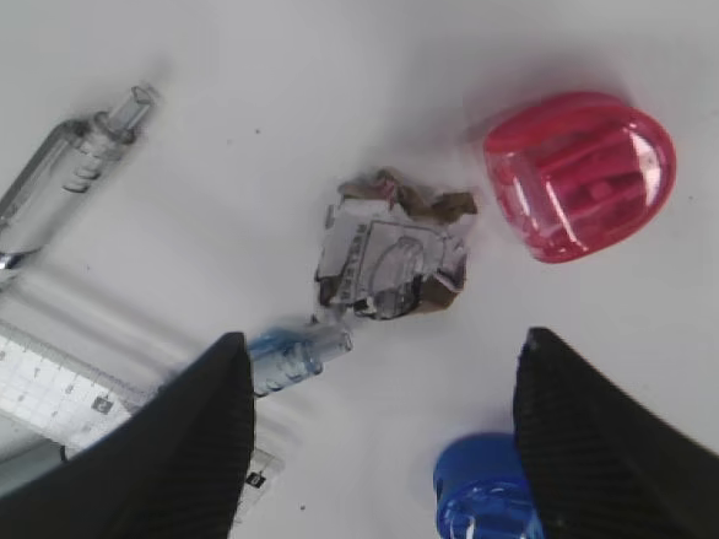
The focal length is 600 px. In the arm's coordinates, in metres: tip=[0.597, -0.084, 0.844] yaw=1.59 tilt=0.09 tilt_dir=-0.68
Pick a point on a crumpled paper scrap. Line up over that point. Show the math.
Crumpled paper scrap: pixel (387, 259)
Going straight down, the gripper lands at: (383, 286)
Offset right in the picture ~ 0.001 m
Offset up in the picture ~ 0.005 m
Picture right, in the arm's axes = (cos(yaw), sin(yaw)) = (cos(1.59), sin(1.59)) = (-0.019, 1.000)
Picture up, in the arm's axes = (-sin(yaw), cos(yaw)) = (-1.000, -0.019)
Move = offset right * picture right + offset up * picture up = 0.001 * (-0.019, 1.000) + 0.005 * (-1.000, -0.019) = (-0.005, 0.001) m
Goal = tip + move = (0.597, -0.084) + (-0.005, 0.001) = (0.592, -0.083) m
Length of the move = sqrt((-0.005)**2 + 0.001**2) = 0.005 m
Already lined up (within 0.02 m)? 0.005 < 0.02, so yes
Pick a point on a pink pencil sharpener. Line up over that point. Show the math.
Pink pencil sharpener: pixel (580, 174)
Going straight down, the gripper lands at: (383, 286)
Offset right in the picture ~ 0.046 m
Offset up in the picture ~ 0.022 m
Picture right, in the arm's axes = (cos(yaw), sin(yaw)) = (cos(1.59), sin(1.59)) = (-0.019, 1.000)
Picture up, in the arm's axes = (-sin(yaw), cos(yaw)) = (-1.000, -0.019)
Move = offset right * picture right + offset up * picture up = 0.046 * (-0.019, 1.000) + 0.022 * (-1.000, -0.019) = (-0.023, 0.046) m
Goal = tip + move = (0.597, -0.084) + (-0.023, 0.046) = (0.574, -0.038) m
Length of the move = sqrt((-0.023)**2 + 0.046**2) = 0.051 m
Already lined up (within 0.02 m)? 0.051 >= 0.02, so no
